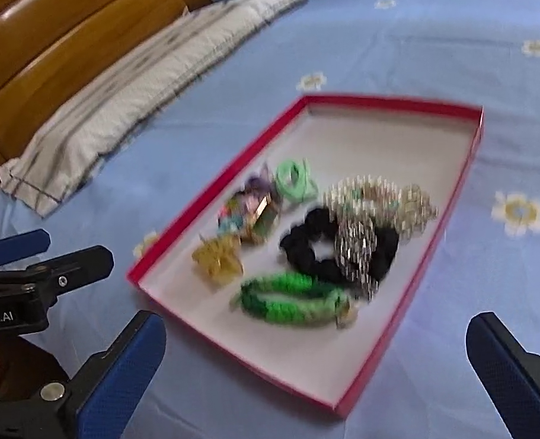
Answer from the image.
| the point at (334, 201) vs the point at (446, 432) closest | point at (446, 432) |
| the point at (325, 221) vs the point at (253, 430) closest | point at (253, 430) |
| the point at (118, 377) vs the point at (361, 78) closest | point at (118, 377) |
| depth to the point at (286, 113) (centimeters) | 39.9 |
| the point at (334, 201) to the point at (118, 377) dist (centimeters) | 21.8 |
